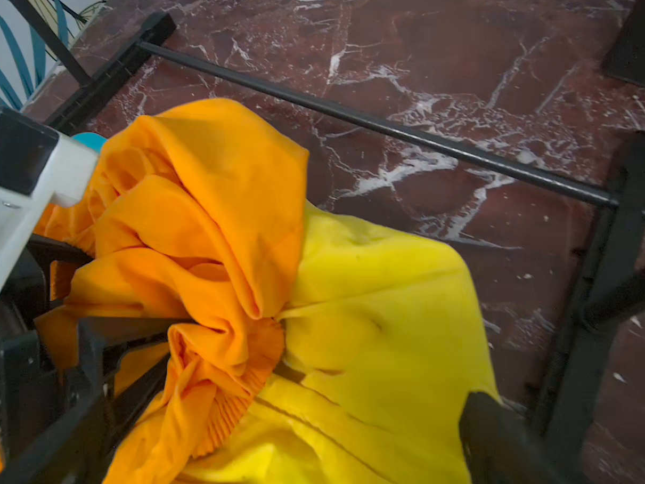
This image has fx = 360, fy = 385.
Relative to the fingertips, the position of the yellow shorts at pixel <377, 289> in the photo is higher.
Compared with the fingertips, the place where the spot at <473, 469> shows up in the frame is lower.
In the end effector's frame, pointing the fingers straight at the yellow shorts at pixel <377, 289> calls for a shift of 5.1 centimetres right and 4.0 centimetres down.
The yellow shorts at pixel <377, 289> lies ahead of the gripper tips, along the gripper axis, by 9.7 centimetres.
